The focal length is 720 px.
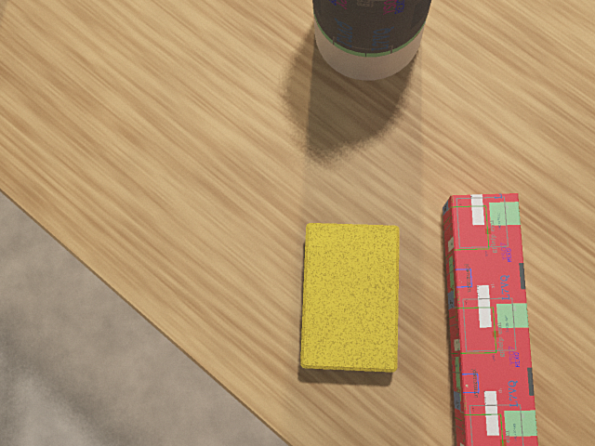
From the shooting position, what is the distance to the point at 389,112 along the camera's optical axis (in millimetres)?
500

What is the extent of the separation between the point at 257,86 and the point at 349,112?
67 millimetres

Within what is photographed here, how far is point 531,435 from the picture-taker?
0.420m

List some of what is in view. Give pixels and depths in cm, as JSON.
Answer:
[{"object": "sponge", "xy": [350, 297], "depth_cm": 45.0}]

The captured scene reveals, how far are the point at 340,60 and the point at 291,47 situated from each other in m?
0.046

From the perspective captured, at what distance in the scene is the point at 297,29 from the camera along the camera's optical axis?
1.692 ft

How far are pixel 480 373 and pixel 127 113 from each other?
296 millimetres

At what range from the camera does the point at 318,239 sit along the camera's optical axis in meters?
0.458

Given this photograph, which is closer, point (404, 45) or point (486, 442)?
point (486, 442)

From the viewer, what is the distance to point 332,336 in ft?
1.463

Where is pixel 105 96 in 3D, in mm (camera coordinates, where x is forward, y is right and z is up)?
(514, -138, 91)

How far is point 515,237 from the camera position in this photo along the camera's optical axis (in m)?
0.442

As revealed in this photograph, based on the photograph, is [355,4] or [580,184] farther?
[580,184]

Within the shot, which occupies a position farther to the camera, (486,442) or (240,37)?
(240,37)

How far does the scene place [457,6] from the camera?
20.16 inches

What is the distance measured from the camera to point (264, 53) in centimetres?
51.4

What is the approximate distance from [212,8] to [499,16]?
0.205 m

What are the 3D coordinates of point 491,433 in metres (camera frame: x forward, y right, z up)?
(0.422, 0.113, -0.123)
